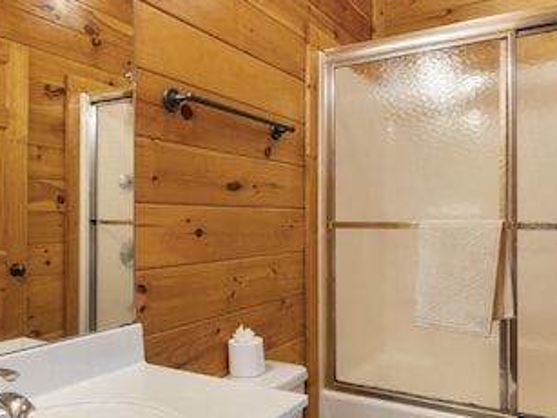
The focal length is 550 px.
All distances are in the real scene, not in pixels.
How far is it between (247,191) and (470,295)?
85cm

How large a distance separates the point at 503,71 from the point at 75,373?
169 centimetres

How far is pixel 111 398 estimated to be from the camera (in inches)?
42.7

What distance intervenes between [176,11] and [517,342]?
155 centimetres

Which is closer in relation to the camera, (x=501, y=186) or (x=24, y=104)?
(x=24, y=104)

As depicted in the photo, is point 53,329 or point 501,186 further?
point 501,186

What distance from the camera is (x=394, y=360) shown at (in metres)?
2.15

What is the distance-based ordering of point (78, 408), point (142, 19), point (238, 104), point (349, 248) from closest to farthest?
1. point (78, 408)
2. point (142, 19)
3. point (238, 104)
4. point (349, 248)

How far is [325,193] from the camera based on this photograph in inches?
88.6

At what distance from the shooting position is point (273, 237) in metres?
1.92

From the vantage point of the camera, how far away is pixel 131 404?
105cm

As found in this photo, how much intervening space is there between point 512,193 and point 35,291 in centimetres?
157

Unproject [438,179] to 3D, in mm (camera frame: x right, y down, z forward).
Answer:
(580, -108, 2089)

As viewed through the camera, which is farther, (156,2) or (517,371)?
(517,371)

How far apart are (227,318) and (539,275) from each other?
1082 mm

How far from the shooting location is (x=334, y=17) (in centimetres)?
243

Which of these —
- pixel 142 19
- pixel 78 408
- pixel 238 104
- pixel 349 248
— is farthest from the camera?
pixel 349 248

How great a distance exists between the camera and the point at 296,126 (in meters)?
2.10

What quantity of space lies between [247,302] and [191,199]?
0.43 metres

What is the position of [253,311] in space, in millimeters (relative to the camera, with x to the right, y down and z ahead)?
(-89, 338, 1799)

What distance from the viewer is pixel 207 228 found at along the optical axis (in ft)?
5.21

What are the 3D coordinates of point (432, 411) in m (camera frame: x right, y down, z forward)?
(0.56, 0.74, 2.05)

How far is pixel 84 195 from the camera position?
122cm
